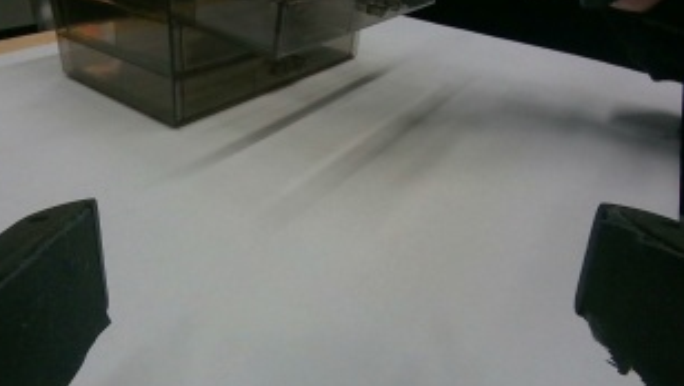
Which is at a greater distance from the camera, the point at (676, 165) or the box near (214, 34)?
The point at (676, 165) is further.
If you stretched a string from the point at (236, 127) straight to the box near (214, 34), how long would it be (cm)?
Just about 6.7 centimeters.
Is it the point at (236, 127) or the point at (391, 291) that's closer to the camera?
The point at (391, 291) is nearer the lens.
